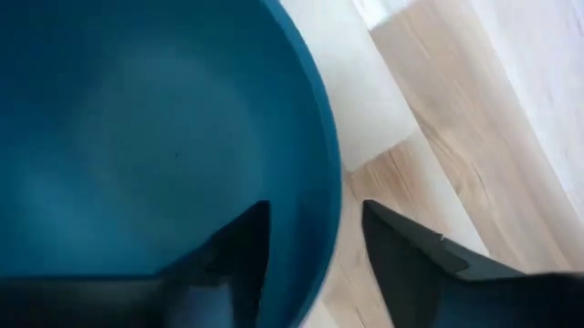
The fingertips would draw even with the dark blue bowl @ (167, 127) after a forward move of 3.7 centimeters.
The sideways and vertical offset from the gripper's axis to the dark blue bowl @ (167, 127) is 6.7 centimeters to the left and 2.4 centimeters up.
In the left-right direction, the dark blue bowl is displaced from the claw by 6.7 centimeters to the left.
